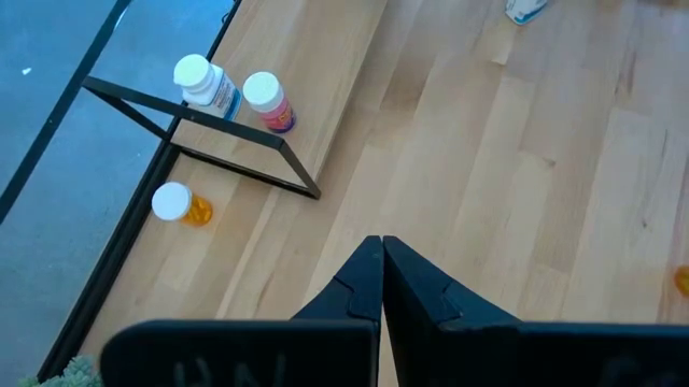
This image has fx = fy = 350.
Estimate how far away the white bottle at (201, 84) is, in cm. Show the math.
Real span ≈ 8.1 cm
Endpoints: (175, 67), (238, 108)
Span in the image = √((238 − 175)² + (108 − 67)²) = 75 px
Distance = focal length × real span ÷ span in the image = 350 × 8.1 ÷ 75 = 37.8 cm
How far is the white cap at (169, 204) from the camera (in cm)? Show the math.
Real span ≈ 4.5 cm
Endpoints: (162, 219), (180, 184)
Span in the image = √((180 − 162)² + (219 − 184)²) = 39 px
Distance = focal length × real span ÷ span in the image = 350 × 4.5 ÷ 39 = 40.4 cm
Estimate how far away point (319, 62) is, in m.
0.449
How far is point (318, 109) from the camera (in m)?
0.432
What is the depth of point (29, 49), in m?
1.573
